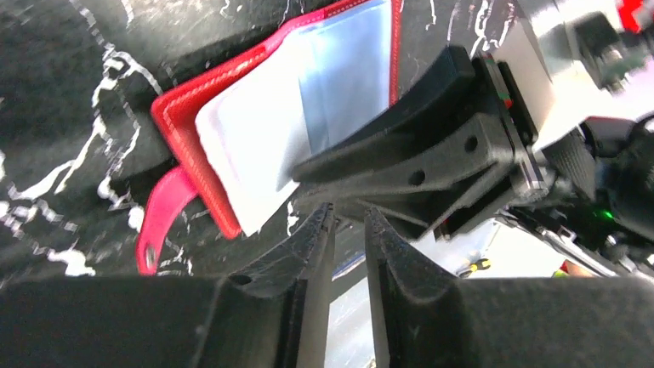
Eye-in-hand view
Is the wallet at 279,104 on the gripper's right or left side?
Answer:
For the wallet at 279,104, it's left.
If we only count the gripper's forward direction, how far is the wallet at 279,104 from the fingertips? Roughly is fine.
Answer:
Looks like 7 centimetres.
